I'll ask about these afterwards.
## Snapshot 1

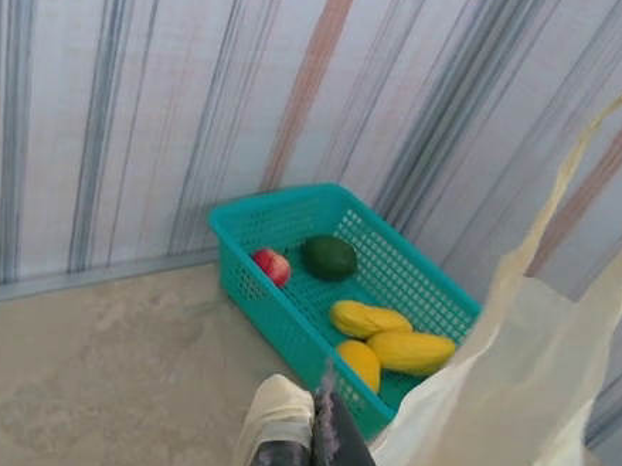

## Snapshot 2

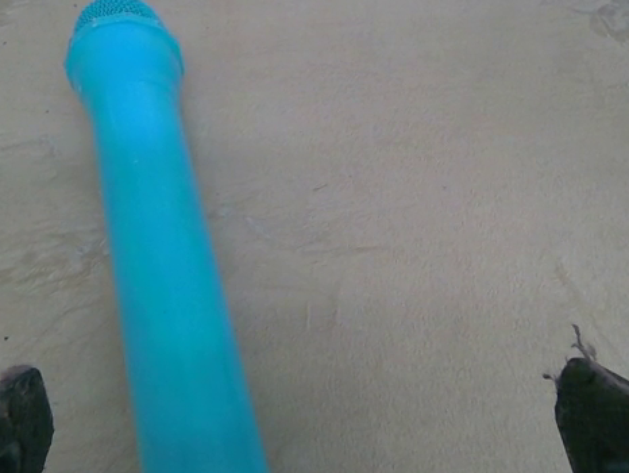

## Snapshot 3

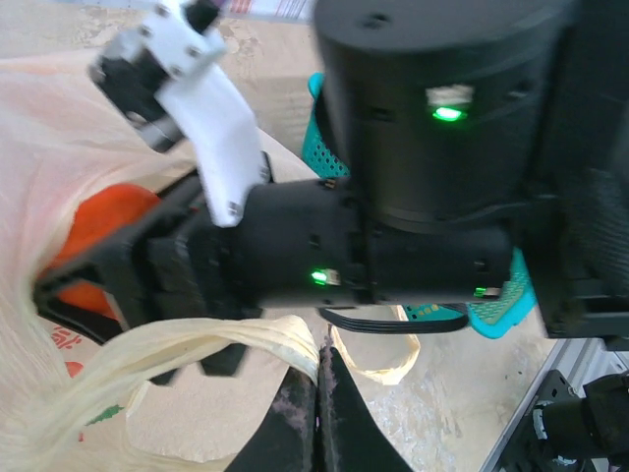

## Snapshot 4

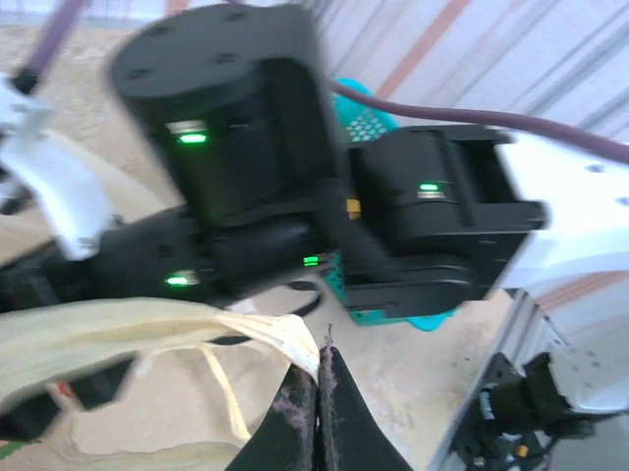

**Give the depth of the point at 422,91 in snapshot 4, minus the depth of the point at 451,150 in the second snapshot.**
513 millimetres

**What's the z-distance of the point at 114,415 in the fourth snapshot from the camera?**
302 millimetres

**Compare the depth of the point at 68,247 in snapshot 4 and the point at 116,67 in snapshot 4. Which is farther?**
the point at 68,247 in snapshot 4

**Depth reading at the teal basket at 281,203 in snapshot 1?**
775 millimetres

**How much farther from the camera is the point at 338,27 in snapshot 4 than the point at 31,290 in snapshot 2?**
611 millimetres

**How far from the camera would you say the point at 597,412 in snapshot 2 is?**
84 millimetres

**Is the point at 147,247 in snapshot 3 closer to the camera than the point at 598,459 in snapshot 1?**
yes

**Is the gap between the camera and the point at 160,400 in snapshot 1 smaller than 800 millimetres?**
yes

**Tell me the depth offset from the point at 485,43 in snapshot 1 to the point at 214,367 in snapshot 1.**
-202 millimetres

